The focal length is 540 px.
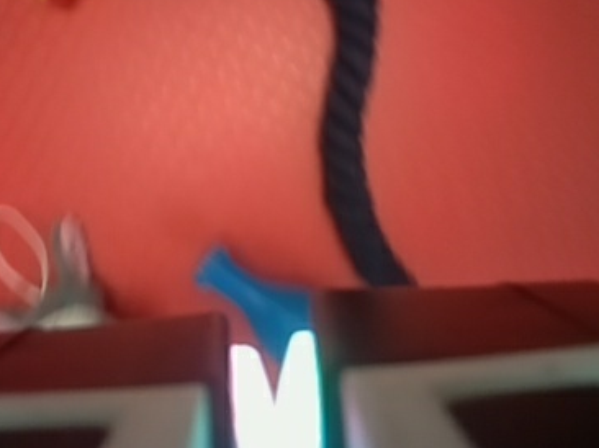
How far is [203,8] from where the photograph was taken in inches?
8.16

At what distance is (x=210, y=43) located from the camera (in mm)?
210

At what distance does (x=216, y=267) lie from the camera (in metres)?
0.20

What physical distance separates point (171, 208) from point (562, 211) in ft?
0.54

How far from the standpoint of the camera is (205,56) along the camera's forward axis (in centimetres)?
21.1

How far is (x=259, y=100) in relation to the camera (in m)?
0.22

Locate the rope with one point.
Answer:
[342,80]

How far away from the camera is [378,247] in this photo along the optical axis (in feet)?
0.72

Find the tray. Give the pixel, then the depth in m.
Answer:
(549, 64), 0.221 m

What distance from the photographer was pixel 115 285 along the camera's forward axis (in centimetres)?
22.3

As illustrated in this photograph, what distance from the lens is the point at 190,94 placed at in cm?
21.3

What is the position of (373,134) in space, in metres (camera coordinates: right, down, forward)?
(0.031, -0.036, 0.220)

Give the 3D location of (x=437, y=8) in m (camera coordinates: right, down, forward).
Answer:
(0.057, -0.087, 0.214)

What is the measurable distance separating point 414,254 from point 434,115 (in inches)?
2.30

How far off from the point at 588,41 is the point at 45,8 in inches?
8.86
